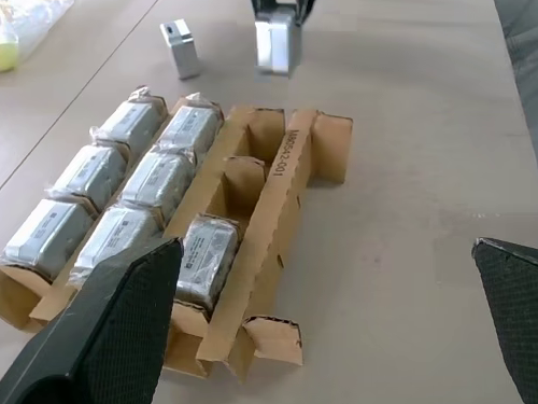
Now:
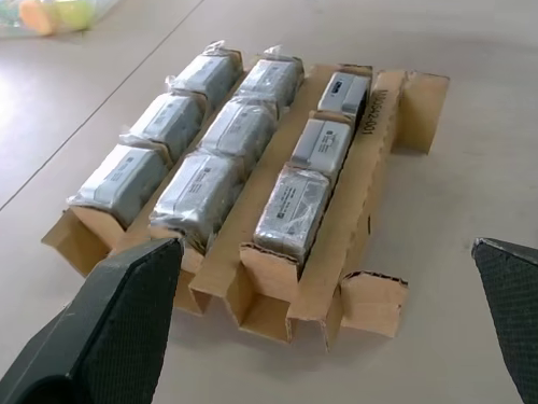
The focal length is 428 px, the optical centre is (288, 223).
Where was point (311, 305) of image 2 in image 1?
[217, 347]
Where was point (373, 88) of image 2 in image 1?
[287, 129]
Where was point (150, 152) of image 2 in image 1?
[73, 206]
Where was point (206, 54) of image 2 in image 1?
[130, 100]
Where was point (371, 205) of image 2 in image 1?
[280, 243]
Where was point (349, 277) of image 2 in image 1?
[247, 321]
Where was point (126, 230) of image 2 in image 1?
[51, 283]
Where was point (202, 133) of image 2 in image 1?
[124, 183]
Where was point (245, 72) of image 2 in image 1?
[170, 116]
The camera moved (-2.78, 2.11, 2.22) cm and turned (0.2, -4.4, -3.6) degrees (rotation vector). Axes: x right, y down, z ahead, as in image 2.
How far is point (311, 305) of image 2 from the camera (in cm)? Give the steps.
In image 1: (217, 347)
Lens distortion: small
With the camera's turn undone = (217, 347) rotated by (-0.2, 4.4, 3.6) degrees = (243, 344)
Parallax in x = 243 − 311 = -68 px
Pixels from centre = 243 − 288 = -45 px
Depth = (focal length × move right − pixels from centre × move ahead) ÷ parallax = (428 × (-2.78) − (-45) × 2.22) ÷ (-68) = (-1189.84 − (-99.9)) ÷ (-68) = -1089.94 ÷ (-68) = 16.0 cm
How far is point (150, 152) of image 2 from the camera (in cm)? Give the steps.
In image 1: (73, 206)
Lens distortion: small
With the camera's turn undone = (73, 206) rotated by (-0.2, 4.4, 3.6) degrees = (114, 196)
Parallax in y = 196 − 152 = 44 px
Pixels from centre = 196 − 223 = -27 px
Depth = (focal length × move down − pixels from centre × move ahead) ÷ parallax = (428 × 2.11 − (-27) × 2.22) ÷ 44 = (903.08 − (-59.94)) ÷ 44 = 963.02 ÷ 44 = 21.9 cm
